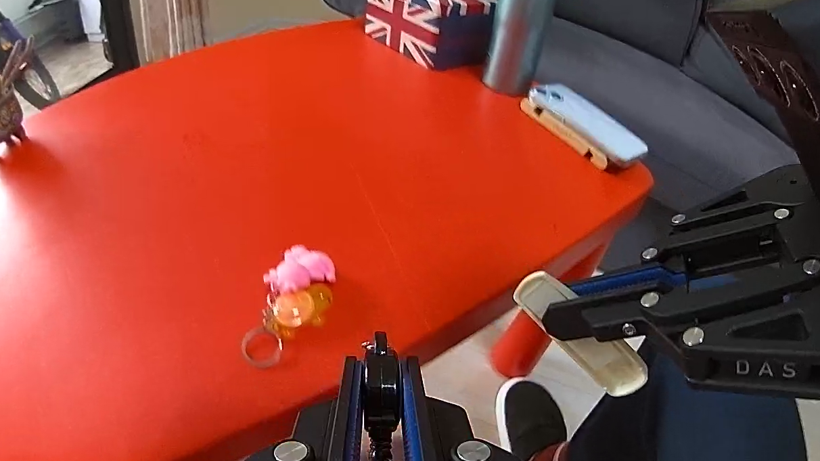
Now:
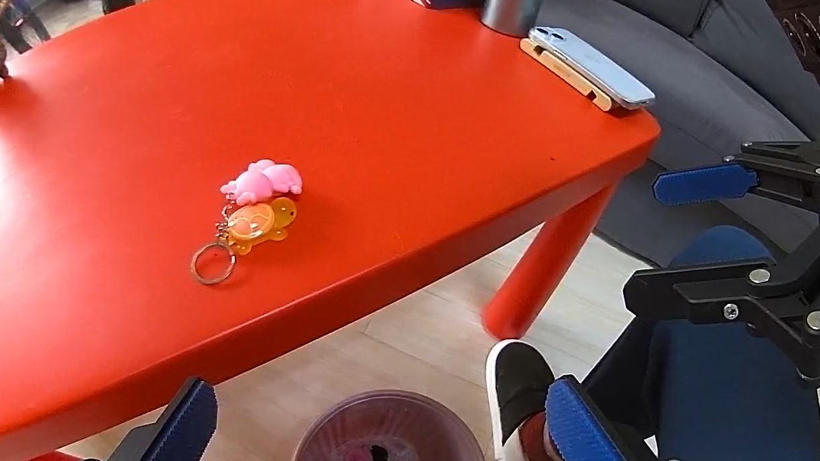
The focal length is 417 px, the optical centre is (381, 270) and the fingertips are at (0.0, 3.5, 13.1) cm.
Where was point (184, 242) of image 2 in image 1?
[231, 327]
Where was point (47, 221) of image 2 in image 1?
[89, 301]
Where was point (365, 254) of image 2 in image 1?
[395, 334]
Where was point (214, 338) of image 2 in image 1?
[269, 415]
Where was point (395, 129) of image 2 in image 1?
[412, 207]
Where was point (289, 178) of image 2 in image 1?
[323, 266]
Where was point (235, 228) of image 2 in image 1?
[280, 315]
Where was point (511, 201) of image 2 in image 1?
[520, 272]
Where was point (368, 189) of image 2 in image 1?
[393, 272]
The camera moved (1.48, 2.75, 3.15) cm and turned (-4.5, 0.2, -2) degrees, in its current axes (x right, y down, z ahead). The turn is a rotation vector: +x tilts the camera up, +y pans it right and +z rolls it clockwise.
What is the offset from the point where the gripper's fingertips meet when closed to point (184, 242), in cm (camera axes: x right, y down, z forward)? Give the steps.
In image 1: (231, 327)
Lens distortion: too large to triangulate
Depth: about 21.1 cm
Right of the camera: about -10.9 cm
Down from the camera: about -1.5 cm
Offset = (right, down, depth) - fingertips = (-10.9, -1.5, 21.1) - (0.0, 3.5, 13.1) = (-10.9, -5.0, 8.0) cm
Between the fingers? no
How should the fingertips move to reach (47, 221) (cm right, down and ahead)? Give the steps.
In image 1: (89, 301)
Lens distortion: too large to triangulate
Depth: about 20.8 cm
Right of the camera: about -22.1 cm
Down from the camera: about -3.2 cm
Offset = (right, down, depth) - fingertips = (-22.1, -3.2, 20.8) - (0.0, 3.5, 13.1) = (-22.1, -6.7, 7.7) cm
Between the fingers? no
